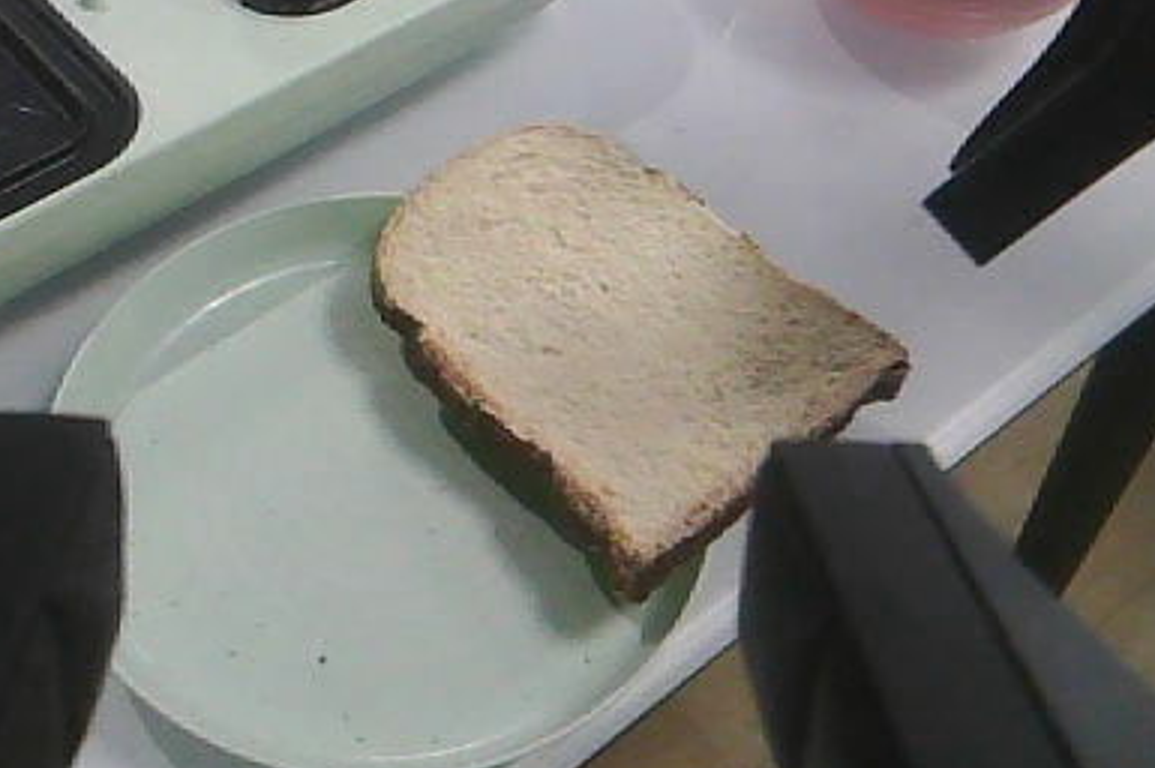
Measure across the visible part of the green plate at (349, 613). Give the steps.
Physical size ≈ 16.8 cm
Edges: (133, 289), (518, 754)
Apparent size = √((518 − 133)² + (754 − 289)²) = 604 px
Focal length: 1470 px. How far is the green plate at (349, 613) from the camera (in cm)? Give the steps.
Distance from the camera = focal length × physical size / apparent size = 1470 × 16.8 / 604 = 40.9 cm
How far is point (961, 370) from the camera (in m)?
0.461
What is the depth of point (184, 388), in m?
0.432
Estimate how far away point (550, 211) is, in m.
0.452
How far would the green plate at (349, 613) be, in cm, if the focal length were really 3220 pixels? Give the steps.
Distance from the camera = focal length × physical size / apparent size = 3220 × 16.8 / 604 = 89.6 cm
